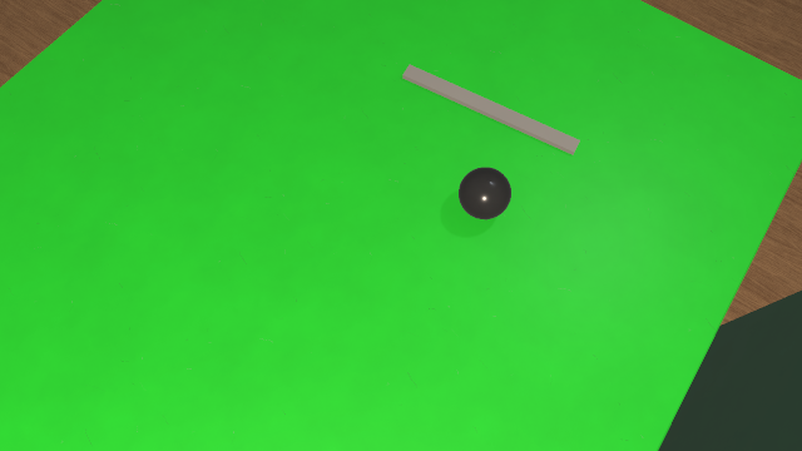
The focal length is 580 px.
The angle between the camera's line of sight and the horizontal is 67 deg.
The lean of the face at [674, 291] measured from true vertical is 90 deg.
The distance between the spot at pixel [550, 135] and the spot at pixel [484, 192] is 0.140 metres.
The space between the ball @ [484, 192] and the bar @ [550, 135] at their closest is 0.082 metres.
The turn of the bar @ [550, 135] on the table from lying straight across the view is 29 deg.
